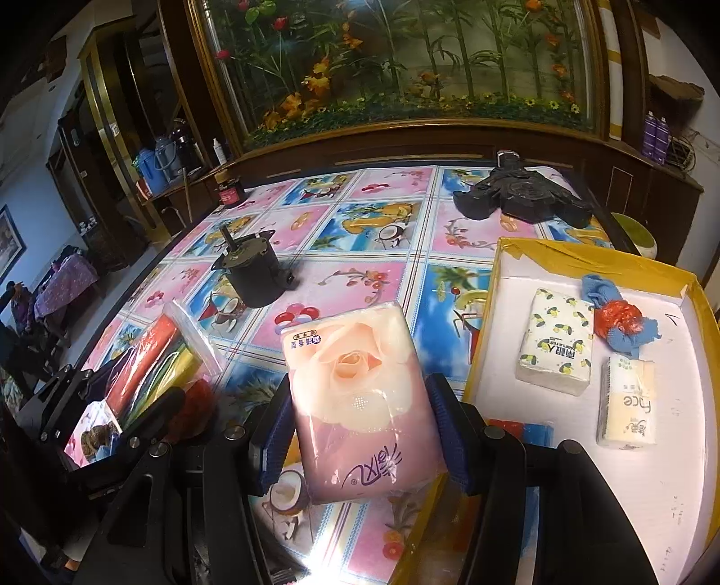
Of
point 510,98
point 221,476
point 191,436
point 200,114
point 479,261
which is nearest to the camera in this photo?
point 221,476

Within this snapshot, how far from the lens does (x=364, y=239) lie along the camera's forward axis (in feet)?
1.068

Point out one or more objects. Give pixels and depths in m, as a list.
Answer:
- table (387, 216): 0.354 m

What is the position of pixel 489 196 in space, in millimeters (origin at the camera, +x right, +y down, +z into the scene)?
(156, -139, 298)

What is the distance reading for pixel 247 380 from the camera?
0.714 ft

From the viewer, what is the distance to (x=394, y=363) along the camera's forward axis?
0.105 meters

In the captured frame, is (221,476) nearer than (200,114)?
Yes

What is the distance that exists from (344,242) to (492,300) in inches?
7.94

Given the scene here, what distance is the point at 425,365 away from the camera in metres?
0.195

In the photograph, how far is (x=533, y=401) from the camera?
15.2cm

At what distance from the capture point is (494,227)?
29.7 cm

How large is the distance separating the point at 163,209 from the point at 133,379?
196.9 centimetres

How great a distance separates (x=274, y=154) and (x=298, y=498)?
139.2 centimetres

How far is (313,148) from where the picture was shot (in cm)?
109.3

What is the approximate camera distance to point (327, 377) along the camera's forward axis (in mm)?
103

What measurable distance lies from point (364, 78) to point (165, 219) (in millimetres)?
1617

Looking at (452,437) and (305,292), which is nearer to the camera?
(452,437)

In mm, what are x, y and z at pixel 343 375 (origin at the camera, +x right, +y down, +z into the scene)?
(-8, 25, 103)
